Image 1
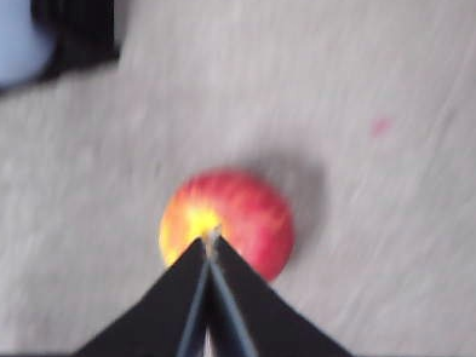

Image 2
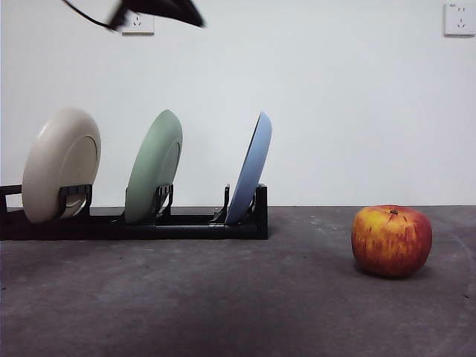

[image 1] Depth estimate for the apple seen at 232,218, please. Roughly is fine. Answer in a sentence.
The camera is 29 centimetres from the apple seen at 232,218.
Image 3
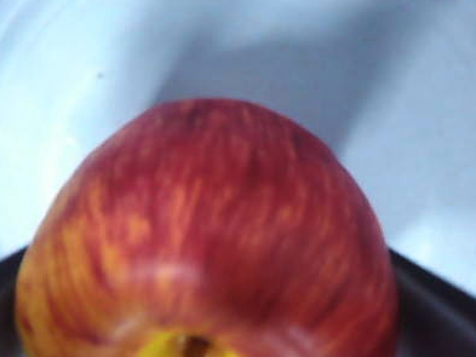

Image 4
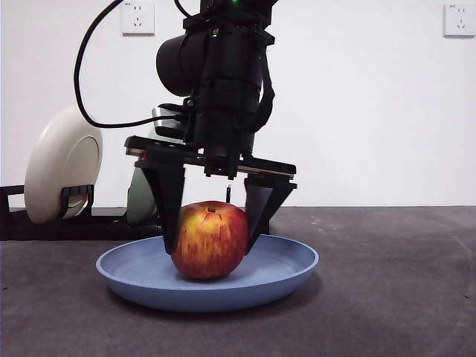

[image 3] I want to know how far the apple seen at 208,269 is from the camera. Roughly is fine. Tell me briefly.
About 8 centimetres from the camera.
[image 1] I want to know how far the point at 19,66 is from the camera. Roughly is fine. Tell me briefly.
Looks like 39 centimetres.
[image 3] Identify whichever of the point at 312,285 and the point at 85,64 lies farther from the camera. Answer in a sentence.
That's the point at 85,64.
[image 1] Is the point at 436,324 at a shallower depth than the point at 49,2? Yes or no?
Yes
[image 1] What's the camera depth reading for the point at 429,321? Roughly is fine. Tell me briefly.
30 centimetres or so.
